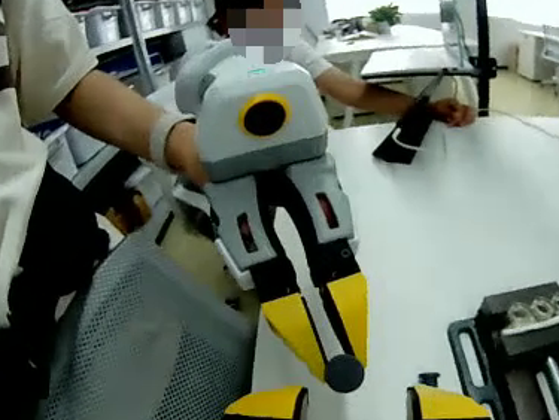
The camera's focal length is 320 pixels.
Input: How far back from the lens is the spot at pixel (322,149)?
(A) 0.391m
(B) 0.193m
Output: (B) 0.193m
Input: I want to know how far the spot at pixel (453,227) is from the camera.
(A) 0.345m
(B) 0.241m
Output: (A) 0.345m
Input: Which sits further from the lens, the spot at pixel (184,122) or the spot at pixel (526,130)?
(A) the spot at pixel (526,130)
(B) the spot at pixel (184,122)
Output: (A) the spot at pixel (526,130)
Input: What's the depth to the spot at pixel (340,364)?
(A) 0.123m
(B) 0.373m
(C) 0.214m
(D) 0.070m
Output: (A) 0.123m
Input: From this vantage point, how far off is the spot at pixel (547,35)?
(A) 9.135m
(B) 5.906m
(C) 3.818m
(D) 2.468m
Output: (D) 2.468m
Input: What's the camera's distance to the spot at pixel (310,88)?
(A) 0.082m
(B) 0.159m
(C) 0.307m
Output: (B) 0.159m
